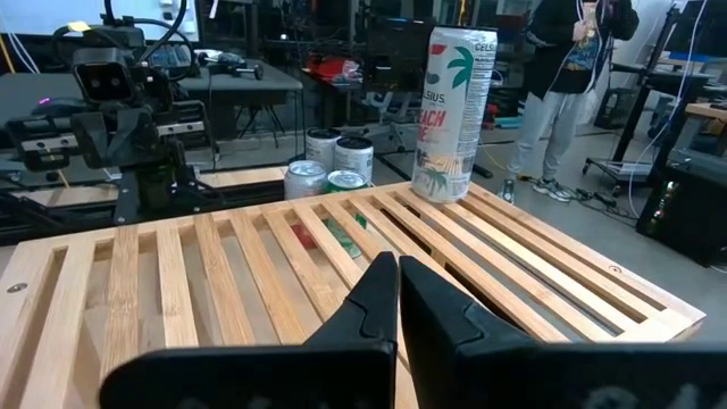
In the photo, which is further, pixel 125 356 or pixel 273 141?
pixel 273 141

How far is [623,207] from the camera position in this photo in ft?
9.206

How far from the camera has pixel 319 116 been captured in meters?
3.364

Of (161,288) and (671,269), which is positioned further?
(671,269)

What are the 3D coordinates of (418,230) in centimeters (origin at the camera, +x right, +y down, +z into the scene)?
(4.1, 2.2, 31.4)

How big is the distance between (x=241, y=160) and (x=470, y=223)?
9.785 ft

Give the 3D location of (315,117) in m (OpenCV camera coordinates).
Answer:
(-0.504, -0.794, 3.376)

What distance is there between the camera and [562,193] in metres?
2.981

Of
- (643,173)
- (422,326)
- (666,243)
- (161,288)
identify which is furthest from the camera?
(643,173)

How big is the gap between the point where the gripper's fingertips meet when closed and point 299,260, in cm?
16.8

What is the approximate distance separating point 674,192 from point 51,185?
298.9cm

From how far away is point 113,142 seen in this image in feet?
1.212

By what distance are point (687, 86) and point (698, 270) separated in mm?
1318

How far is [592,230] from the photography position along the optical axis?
2508 mm

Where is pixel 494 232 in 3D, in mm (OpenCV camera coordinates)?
(108, 24, 319)

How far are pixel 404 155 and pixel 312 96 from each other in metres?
1.006

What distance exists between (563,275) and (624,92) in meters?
4.721

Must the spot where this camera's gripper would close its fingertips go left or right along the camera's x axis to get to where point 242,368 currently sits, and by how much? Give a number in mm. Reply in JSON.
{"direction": "left", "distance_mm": 23}

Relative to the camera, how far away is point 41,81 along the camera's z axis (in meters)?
1.133

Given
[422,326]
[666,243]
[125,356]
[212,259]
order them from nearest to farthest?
[422,326]
[125,356]
[212,259]
[666,243]

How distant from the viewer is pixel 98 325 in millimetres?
209

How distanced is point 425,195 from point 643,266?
7.845 feet

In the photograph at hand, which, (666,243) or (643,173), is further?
(643,173)

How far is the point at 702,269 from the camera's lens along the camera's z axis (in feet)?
7.082

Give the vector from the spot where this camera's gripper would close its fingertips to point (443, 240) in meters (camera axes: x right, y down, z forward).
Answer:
(0.050, 0.011, 0.194)

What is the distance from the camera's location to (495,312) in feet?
0.809

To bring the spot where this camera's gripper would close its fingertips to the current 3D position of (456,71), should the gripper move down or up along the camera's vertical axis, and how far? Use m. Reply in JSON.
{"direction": "up", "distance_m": 0.129}
